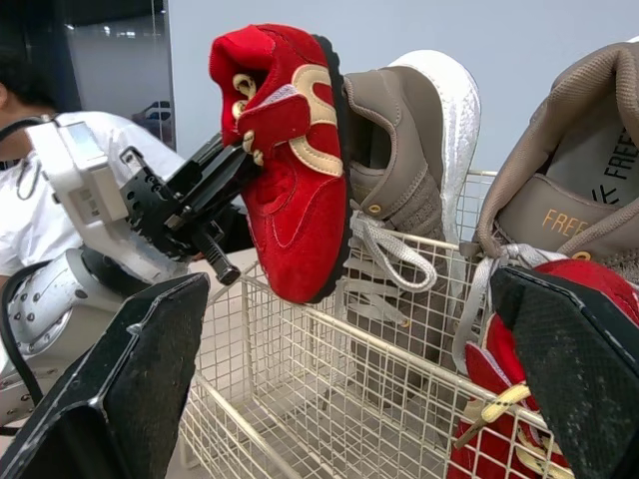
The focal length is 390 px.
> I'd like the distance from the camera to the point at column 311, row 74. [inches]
7.8 inches
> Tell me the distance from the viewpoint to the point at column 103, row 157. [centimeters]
17.2 centimeters
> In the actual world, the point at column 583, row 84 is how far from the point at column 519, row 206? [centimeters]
6.3 centimeters
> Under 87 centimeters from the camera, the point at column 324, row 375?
yep
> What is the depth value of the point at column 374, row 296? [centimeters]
27.0 centimeters
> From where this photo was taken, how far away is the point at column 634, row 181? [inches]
7.4 inches
